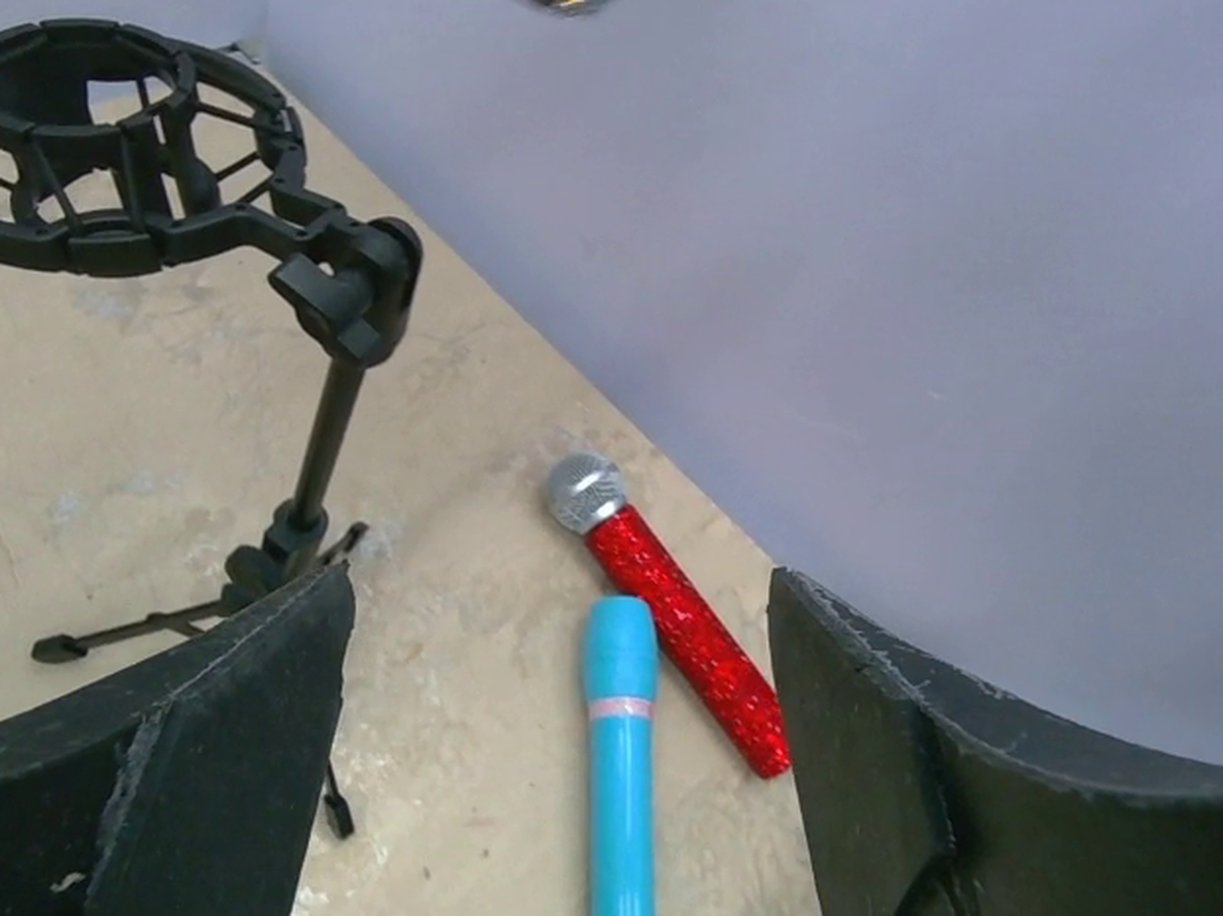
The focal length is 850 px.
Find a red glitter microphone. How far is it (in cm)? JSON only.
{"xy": [594, 512], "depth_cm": 52.7}
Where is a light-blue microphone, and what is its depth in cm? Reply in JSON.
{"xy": [624, 659], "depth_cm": 47.8}
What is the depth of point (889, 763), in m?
0.089
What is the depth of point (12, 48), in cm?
20.6
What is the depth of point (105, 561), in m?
0.423
